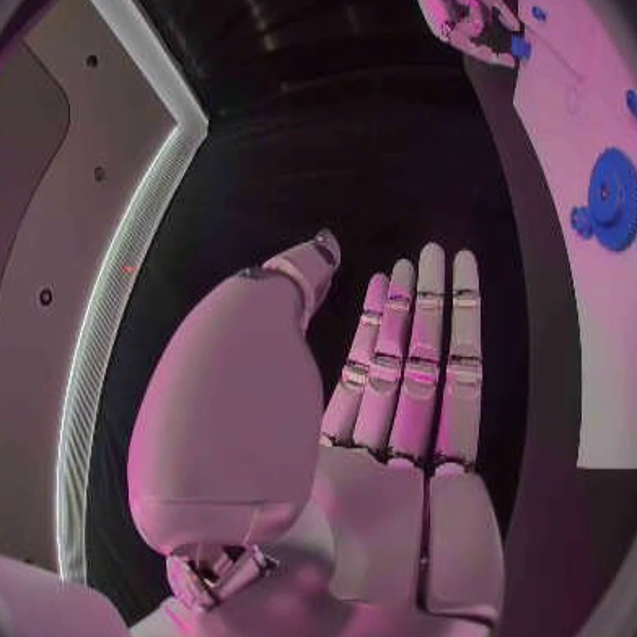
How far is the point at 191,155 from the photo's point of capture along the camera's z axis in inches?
43.69

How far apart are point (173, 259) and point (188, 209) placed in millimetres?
242

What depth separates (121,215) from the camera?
2.606 feet

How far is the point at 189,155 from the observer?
1096 millimetres

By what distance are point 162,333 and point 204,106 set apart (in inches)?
49.56

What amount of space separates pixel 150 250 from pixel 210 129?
31.59 inches

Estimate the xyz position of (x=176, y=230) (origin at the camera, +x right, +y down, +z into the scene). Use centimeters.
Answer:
(-68.6, -34.5, 90.3)

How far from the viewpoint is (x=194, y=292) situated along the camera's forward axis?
0.77m

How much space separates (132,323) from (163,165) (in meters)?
0.75

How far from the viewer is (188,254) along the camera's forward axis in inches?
32.62

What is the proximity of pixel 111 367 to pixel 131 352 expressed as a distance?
196 millimetres

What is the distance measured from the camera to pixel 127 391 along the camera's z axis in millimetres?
712

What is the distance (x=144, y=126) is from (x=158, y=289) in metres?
0.80

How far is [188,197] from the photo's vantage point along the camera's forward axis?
965 mm

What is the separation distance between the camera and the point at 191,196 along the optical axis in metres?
0.96

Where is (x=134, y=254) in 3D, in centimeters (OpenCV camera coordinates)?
(-95.8, -26.7, 88.6)

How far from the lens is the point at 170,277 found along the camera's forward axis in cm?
81.3

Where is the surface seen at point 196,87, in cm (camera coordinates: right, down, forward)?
(-77.5, -120.8, 98.6)
